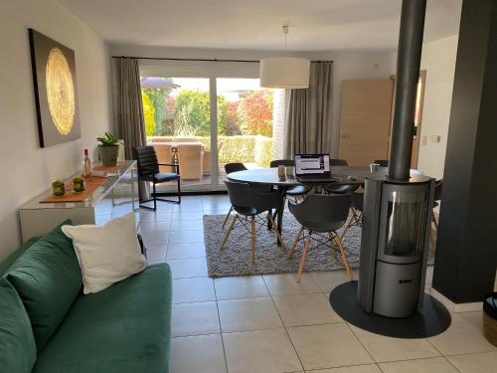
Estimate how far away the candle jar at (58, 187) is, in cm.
286.9
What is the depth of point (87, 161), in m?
3.75
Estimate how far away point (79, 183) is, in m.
3.03
